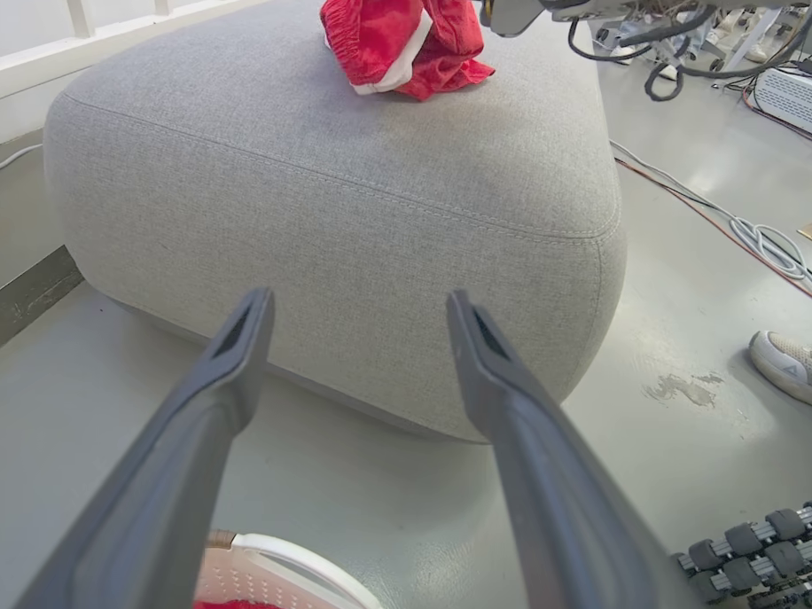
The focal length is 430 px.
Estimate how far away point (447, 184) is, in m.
0.310
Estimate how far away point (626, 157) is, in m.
1.203
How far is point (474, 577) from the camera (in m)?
0.411
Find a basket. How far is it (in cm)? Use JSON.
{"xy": [261, 570], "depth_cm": 30.2}
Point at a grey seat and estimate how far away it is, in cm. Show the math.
Location: (245, 178)
Opposite edges: (46, 163), (624, 246)
Size in pixels = sqrt((624 - 46)^2 + (246 - 163)^2) = 584 px
Physical size: about 49.7 cm
Depth = focal length * physical size / size in pixels = 430 * 49.7 / 584 = 36.6 cm
